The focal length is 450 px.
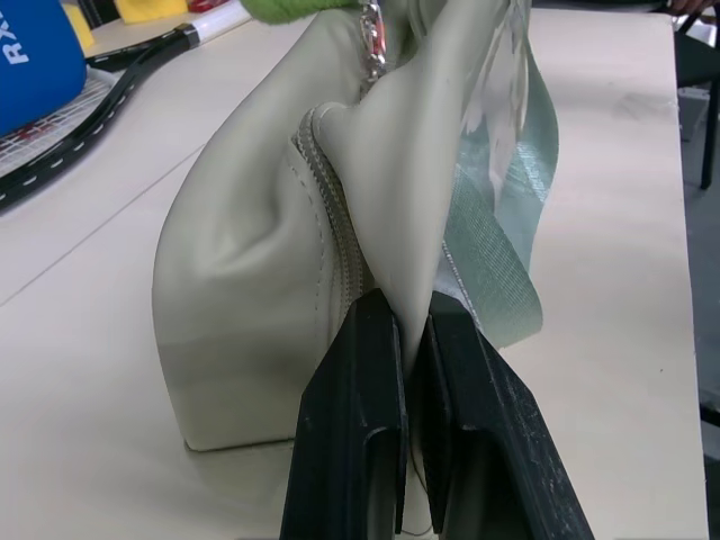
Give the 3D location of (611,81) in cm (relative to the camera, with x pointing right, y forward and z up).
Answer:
(25.0, 44.1, 19.2)

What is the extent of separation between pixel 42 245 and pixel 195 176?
275mm

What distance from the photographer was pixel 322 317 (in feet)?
0.33

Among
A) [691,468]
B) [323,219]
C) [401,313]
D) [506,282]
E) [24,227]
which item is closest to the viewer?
[401,313]

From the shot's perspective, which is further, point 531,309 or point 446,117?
point 531,309

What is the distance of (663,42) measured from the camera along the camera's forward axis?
50.7cm

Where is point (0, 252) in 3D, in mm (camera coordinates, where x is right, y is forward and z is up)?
(-253, 308, 14)

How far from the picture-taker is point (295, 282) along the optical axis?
99mm

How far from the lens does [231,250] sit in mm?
100

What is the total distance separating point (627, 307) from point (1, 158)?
19.28 inches

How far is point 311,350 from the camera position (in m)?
0.10

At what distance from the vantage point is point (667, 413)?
19.3 centimetres

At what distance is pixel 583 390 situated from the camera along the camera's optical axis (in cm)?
20.3

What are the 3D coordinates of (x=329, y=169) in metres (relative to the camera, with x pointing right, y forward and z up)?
(-0.007, 0.096, 0.022)

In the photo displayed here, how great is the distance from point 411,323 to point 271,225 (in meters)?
0.04

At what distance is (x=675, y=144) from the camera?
1.160 feet

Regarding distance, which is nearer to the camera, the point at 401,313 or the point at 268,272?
the point at 401,313

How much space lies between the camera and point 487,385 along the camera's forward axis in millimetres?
65

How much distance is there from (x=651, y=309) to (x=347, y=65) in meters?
0.20

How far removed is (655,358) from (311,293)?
0.20 metres

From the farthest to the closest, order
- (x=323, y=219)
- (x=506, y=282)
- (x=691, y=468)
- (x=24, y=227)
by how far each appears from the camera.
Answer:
(x=24, y=227), (x=691, y=468), (x=506, y=282), (x=323, y=219)

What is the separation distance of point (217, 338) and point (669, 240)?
282 mm
